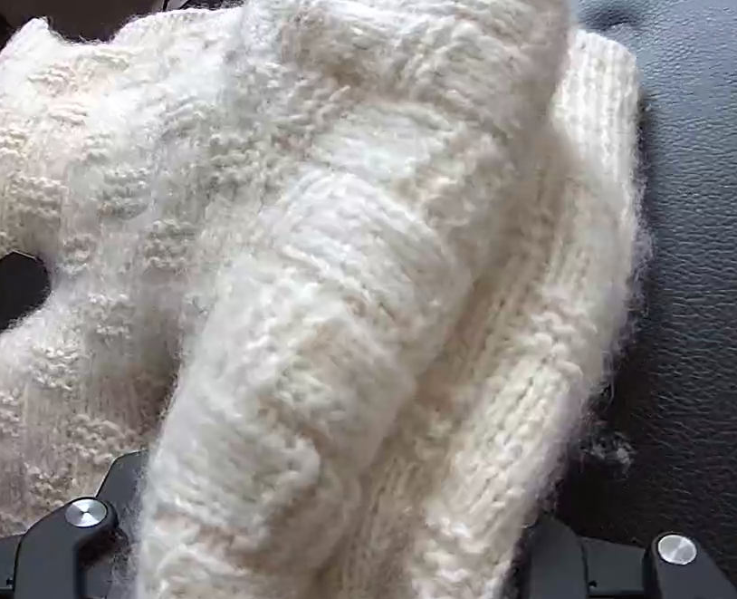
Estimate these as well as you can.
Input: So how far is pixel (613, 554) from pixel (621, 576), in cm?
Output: Somewhere around 0.6 centimeters.
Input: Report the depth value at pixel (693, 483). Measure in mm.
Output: Somewhere near 112 millimeters.
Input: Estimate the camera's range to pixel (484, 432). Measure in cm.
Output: Approximately 8.6 centimeters.
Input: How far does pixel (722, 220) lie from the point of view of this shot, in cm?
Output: Estimated at 13.1 centimeters.
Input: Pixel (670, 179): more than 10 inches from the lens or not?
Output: no
